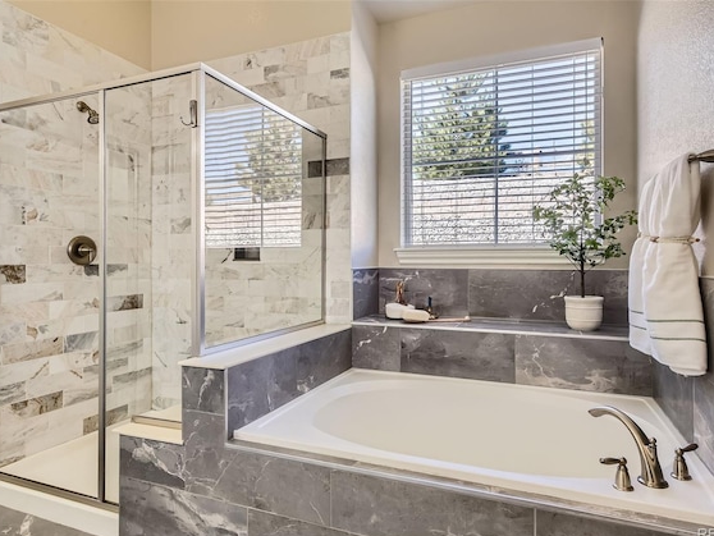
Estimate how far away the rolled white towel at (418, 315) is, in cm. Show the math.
Edges: (401, 315), (431, 316)
True size ~ 16.8 cm
Size in pixels = sqrt((431 - 401)**2 + (316 - 315)**2) = 30 px
Focal length ~ 430 px
Depth = focal length * true size / size in pixels = 430 * 16.8 / 30 = 240.8 cm
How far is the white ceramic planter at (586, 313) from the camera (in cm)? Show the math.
Edges: (564, 312), (603, 312)
True size ~ 18.9 cm
Size in pixels = 603 - 564 = 39 px
Depth = focal length * true size / size in pixels = 430 * 18.9 / 39 = 208.4 cm
